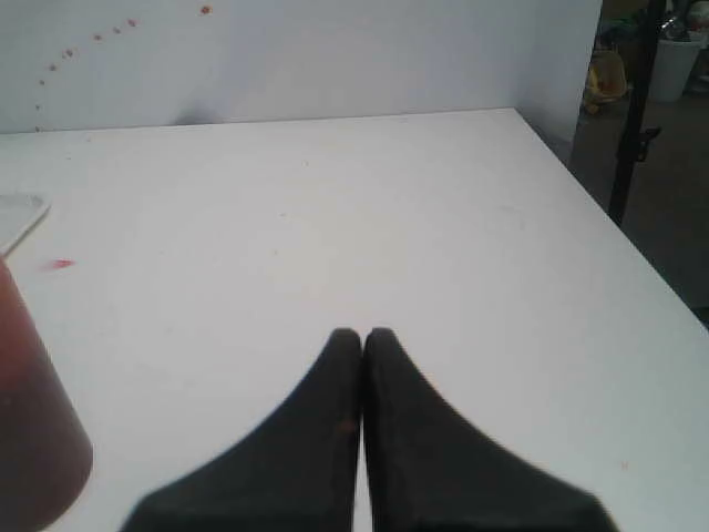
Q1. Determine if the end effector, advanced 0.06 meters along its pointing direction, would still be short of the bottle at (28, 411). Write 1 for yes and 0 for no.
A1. 1

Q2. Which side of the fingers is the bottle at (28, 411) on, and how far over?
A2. Around 14.7 centimeters to the left.

